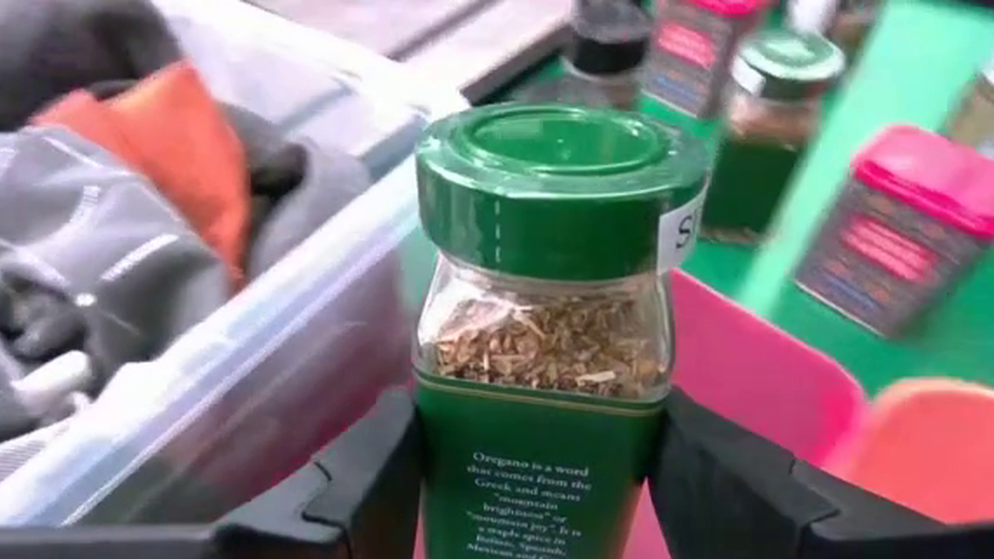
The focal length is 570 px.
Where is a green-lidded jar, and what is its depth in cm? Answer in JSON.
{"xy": [564, 185], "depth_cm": 7.3}
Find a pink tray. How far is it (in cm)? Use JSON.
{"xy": [742, 368], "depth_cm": 21.8}
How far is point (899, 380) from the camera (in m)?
0.275
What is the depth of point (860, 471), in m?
0.193
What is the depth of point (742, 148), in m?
0.280
